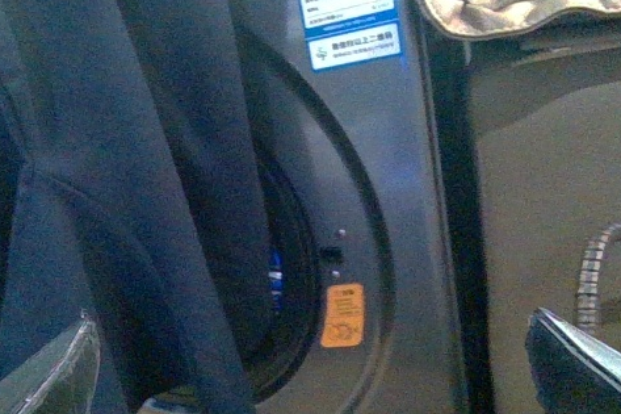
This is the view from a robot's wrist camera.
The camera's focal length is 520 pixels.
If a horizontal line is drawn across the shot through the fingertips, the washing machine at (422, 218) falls above it.
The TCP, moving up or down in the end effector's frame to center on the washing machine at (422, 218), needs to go 5 in down.
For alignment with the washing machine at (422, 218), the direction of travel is right.
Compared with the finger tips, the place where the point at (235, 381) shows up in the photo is lower.
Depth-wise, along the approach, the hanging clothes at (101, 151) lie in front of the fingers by 9 in.
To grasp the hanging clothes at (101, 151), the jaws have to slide left.
